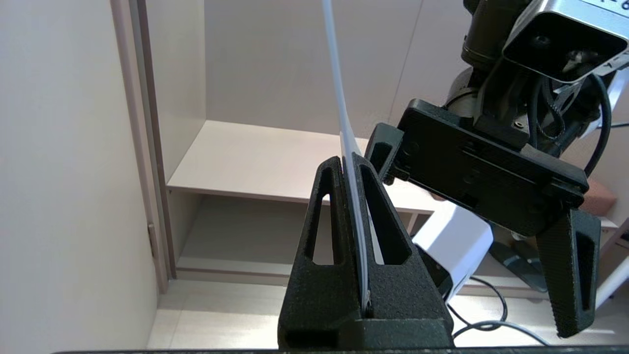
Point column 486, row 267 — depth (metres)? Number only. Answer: 1.291
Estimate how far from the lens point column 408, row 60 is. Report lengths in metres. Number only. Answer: 1.202
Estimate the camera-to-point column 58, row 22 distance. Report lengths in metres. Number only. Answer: 0.444
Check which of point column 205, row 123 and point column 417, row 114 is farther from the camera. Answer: point column 205, row 123
